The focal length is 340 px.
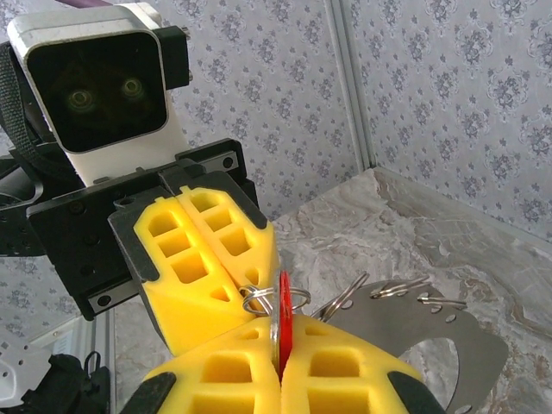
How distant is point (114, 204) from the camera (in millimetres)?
139

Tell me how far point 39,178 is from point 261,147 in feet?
2.022

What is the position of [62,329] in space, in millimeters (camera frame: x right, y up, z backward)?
(-469, -266, -728)

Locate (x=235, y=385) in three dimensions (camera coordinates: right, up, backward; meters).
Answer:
(-0.008, -0.032, -0.060)

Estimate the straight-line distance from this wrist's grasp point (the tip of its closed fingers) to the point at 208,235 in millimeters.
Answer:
46

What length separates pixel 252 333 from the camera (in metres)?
0.082

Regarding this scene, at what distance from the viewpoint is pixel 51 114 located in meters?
0.114

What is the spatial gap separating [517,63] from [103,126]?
0.562m

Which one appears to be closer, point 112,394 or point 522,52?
point 522,52

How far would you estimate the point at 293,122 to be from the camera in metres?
0.812

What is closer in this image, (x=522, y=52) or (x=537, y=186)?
(x=522, y=52)

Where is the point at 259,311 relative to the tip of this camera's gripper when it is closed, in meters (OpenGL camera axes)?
(-0.007, 0.003, -0.010)

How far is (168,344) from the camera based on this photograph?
117mm

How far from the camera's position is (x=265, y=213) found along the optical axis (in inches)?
34.65

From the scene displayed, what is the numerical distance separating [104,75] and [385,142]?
2.646ft

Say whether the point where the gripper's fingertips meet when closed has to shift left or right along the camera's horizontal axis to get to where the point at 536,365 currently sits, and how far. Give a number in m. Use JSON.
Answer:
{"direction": "right", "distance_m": 0.313}

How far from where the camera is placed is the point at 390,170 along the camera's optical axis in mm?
869

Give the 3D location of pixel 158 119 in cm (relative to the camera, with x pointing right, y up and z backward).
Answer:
(-4.9, 3.6, -13.9)

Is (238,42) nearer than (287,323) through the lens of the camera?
No

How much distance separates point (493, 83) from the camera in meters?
0.517

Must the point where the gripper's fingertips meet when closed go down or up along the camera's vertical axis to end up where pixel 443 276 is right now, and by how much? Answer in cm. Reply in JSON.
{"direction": "down", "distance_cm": 7.8}

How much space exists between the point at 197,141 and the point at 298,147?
0.834 ft

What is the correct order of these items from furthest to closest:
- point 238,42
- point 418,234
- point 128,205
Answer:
point 238,42, point 418,234, point 128,205

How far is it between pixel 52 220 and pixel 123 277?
46 millimetres

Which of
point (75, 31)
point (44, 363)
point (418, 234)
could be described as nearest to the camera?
point (75, 31)

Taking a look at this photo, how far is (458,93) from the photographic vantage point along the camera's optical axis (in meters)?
0.584

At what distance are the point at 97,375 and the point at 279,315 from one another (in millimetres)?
650
